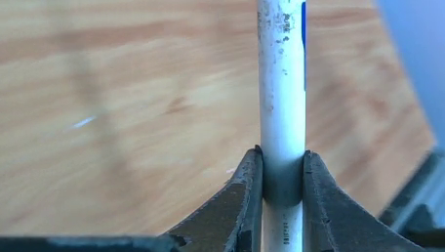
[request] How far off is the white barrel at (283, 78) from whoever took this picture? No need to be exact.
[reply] The distance between the lens and the white barrel at (283, 78) is 126 mm.
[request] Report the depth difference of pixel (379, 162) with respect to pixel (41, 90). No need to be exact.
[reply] The front-to-back separation from pixel (41, 90) back to pixel (379, 162) is 262 mm.
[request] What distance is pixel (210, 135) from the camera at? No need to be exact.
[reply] In this image, the depth of pixel (210, 135) is roughly 356 mm.
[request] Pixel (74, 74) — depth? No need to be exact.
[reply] By my estimate, pixel (74, 74) is 293 mm from the camera.
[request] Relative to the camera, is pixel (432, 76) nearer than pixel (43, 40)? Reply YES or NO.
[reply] NO.
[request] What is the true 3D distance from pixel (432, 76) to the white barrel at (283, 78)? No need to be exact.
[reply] Pixel (432, 76) and the white barrel at (283, 78) are 701 mm apart.
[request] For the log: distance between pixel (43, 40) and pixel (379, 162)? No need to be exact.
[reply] The vector from pixel (43, 40) to pixel (379, 162) has a length of 421 mm.
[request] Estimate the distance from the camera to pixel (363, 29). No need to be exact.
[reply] By my estimate, pixel (363, 29) is 637 mm from the camera.
